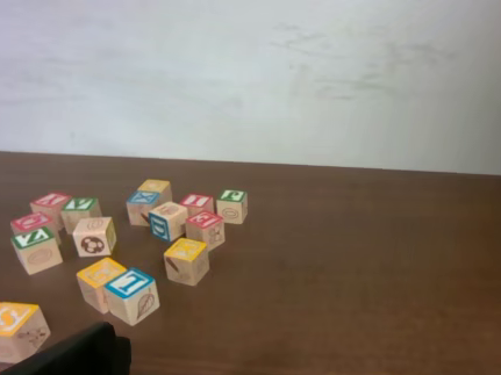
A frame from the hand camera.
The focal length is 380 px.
Relative to the gripper, is the red-faced cube at (206, 225) on the left?
Yes
Check the distance from my fingertips to the green-faced cube at (234, 197). In inches, please. Number only.
14.5
distance gripper fingertips→the blue-faced cube at (130, 290)? In inches, please. Number only.
10.1
How far ahead along the tool axis is the red-faced cube at (206, 225) from the TCP? In inches, please. Number only.
11.0
